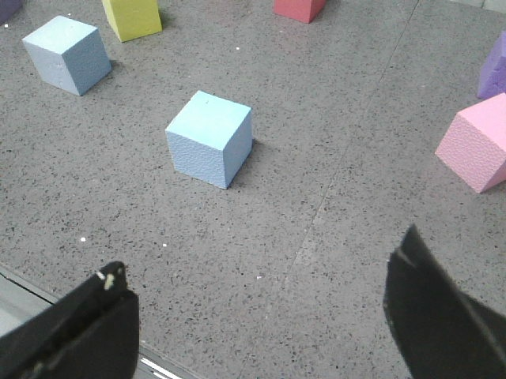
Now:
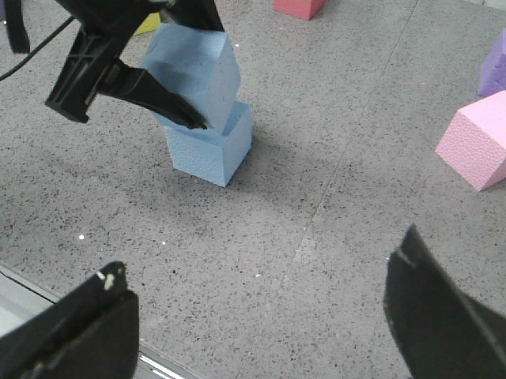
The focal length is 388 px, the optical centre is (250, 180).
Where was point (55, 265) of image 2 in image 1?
[57, 267]
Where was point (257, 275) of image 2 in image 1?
[258, 277]
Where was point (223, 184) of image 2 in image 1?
[224, 186]
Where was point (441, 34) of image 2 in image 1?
[440, 37]
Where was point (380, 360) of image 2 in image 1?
[381, 362]
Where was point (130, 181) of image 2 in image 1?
[132, 184]
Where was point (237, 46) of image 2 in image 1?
[238, 49]
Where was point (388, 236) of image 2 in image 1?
[389, 238]
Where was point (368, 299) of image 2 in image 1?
[369, 301]
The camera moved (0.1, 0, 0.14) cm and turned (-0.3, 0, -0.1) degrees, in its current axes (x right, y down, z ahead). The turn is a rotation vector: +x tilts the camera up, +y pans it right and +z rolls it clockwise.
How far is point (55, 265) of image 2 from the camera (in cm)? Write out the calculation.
In image 1: (57, 267)
Lens distortion: small
Without the rotation = (57, 267) rotated by (0.3, 0, 0.1) degrees = (57, 265)
Disparity in x = 57 - 55 = 2 px, too small to triangulate
Depth: about 33.3 cm
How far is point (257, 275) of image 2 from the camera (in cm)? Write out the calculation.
In image 1: (258, 277)
Lens distortion: small
Without the rotation = (258, 277) rotated by (0.3, 0, 0.1) degrees = (258, 275)
Disparity in x = 258 - 257 = 1 px, too small to triangulate
Depth: about 32.8 cm
